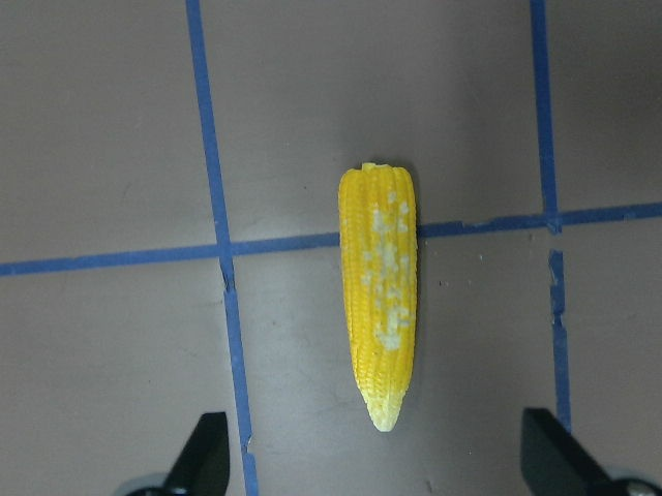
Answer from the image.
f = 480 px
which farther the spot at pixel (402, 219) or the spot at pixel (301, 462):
The spot at pixel (301, 462)
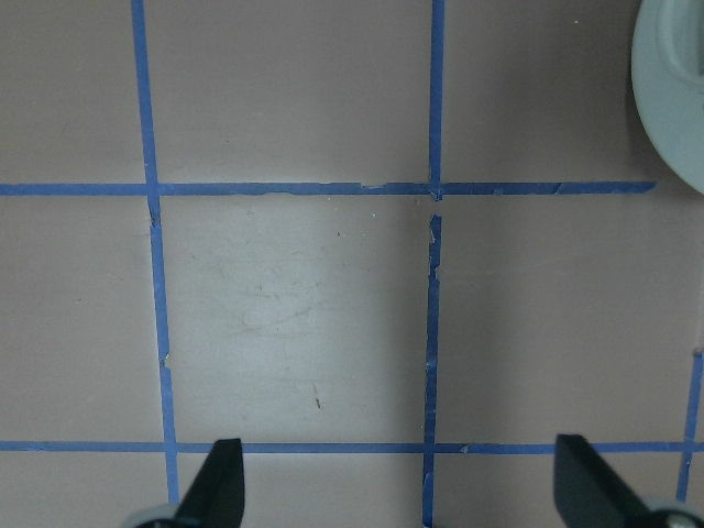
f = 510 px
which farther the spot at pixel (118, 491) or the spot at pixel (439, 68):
The spot at pixel (118, 491)
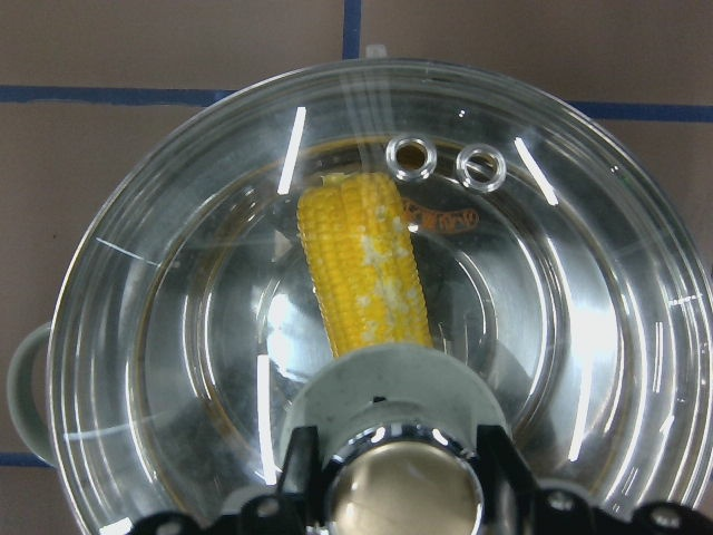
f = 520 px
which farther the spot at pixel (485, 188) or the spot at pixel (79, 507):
The spot at pixel (485, 188)
